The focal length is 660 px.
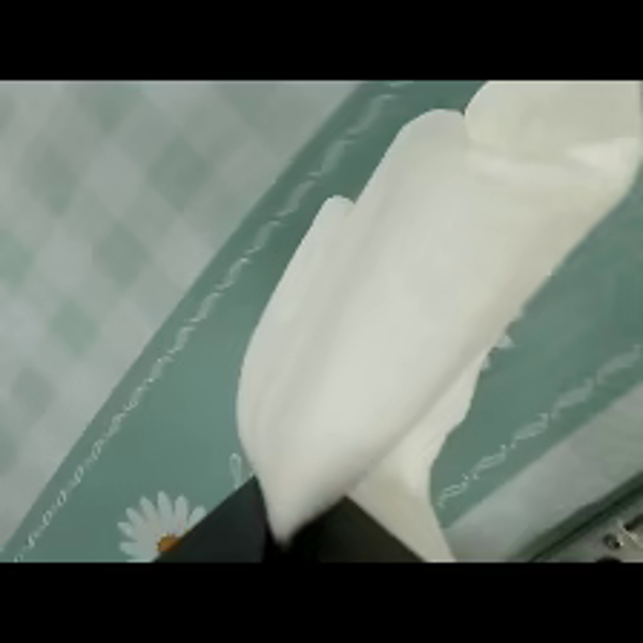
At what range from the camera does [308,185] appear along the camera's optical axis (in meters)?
0.467

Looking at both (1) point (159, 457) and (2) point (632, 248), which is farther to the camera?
(1) point (159, 457)

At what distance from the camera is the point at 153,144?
0.499 m

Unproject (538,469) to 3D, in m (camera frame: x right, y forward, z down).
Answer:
(0.183, 0.465, 0.079)

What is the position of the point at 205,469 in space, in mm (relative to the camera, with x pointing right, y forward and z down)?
(-64, 569, 97)

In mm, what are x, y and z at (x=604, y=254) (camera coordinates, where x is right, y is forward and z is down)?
(202, 410, -64)

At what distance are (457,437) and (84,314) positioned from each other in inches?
12.77

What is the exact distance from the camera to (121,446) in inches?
23.30

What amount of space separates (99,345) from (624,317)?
1.328 ft

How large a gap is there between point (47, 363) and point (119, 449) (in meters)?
0.102

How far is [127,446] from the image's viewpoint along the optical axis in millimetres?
590

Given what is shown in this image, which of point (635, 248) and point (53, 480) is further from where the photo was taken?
point (53, 480)

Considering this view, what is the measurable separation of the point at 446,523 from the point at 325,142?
0.969 ft

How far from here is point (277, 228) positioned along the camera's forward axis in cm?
48.4

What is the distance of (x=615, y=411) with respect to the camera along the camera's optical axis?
17.10 inches

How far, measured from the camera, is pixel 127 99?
0.495 metres

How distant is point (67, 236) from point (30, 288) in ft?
0.210

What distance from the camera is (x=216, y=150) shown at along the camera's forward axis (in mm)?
484

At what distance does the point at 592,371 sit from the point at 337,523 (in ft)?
1.116

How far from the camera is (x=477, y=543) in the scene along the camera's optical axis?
1.633 feet

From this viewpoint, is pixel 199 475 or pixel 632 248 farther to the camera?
pixel 199 475
